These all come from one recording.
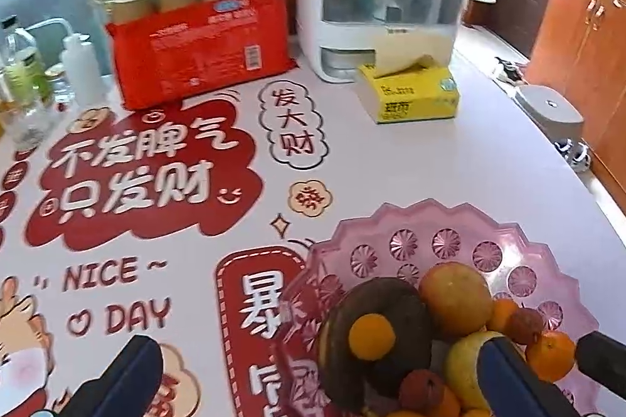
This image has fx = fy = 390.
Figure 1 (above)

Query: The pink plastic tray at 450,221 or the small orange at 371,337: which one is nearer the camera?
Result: The pink plastic tray at 450,221 and the small orange at 371,337 differ in depth, and the closer of them is the small orange.
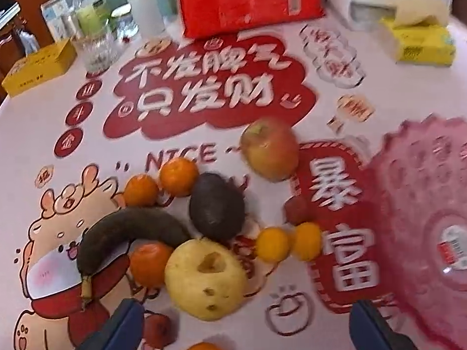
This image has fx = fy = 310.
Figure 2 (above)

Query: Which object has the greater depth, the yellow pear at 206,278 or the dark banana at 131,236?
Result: Comparing how far the yellow pear at 206,278 and the dark banana at 131,236 are from the camera, the farther is the dark banana.
